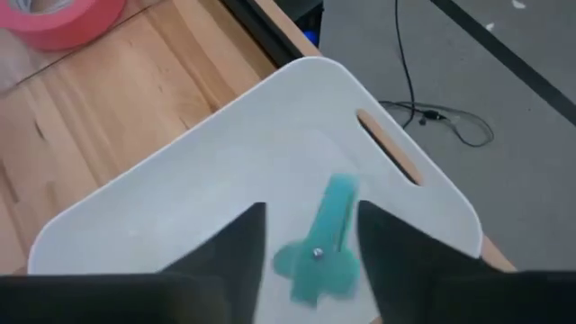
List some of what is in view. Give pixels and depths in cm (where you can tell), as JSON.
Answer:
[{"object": "red-pink tape roll", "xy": [54, 19], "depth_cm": 25.7}, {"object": "teal stapler remover", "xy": [319, 247]}]

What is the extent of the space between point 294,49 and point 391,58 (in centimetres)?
109.3

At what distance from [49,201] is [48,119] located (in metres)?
0.077

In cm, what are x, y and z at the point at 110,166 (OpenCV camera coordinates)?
(-14.8, 0.3, 24.4)

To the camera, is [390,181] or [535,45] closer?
[390,181]

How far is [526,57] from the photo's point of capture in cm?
116.1

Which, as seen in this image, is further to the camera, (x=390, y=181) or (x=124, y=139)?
(x=124, y=139)

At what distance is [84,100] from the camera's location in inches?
10.37

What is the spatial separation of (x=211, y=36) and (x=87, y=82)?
0.123m

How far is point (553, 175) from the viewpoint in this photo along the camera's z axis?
1.027m

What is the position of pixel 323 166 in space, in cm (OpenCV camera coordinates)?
(2.9, 0.2, 22.9)

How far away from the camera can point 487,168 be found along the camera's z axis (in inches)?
41.22

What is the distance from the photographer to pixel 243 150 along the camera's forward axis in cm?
21.5

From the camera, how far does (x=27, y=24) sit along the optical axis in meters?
0.255

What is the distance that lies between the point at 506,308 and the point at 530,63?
151.5cm

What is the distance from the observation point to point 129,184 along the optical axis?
0.526 feet

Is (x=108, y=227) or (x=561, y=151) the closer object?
(x=108, y=227)

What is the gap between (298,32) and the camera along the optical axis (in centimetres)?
25.7
